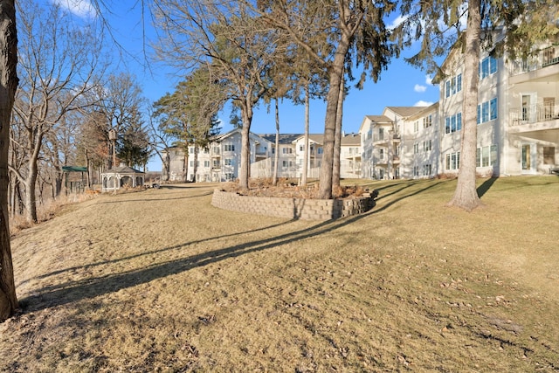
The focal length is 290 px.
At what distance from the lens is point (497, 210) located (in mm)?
9172

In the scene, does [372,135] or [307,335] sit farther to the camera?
[372,135]

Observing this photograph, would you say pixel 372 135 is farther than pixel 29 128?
Yes

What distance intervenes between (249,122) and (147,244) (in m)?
11.3

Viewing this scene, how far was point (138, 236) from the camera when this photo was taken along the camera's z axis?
891 cm

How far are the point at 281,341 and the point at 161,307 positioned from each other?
2.06 metres

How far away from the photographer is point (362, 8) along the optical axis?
40.6ft

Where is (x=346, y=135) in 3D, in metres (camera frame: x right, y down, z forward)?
(12.48, -9.46, 53.56)

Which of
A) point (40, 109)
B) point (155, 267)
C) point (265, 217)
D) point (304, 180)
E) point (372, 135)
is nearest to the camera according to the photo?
point (155, 267)

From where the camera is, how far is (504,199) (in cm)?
1023

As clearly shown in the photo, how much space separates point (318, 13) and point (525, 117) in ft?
46.1

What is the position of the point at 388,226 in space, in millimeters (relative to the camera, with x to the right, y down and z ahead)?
(3428, 1267, 9039)

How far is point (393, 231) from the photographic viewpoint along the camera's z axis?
8.45 meters

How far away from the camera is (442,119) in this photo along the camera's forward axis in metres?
24.1

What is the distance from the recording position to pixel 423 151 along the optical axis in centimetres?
2834

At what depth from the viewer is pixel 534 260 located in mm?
5812

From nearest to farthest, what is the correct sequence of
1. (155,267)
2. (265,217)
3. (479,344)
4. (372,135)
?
(479,344), (155,267), (265,217), (372,135)

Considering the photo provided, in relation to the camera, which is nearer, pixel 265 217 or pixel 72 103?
pixel 265 217

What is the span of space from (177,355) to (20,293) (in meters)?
3.90

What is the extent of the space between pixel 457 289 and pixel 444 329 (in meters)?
1.48

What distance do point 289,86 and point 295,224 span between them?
463 inches

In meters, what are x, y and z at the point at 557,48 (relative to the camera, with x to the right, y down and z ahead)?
(15.92, -7.90, 16.41)

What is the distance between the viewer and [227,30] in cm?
1109
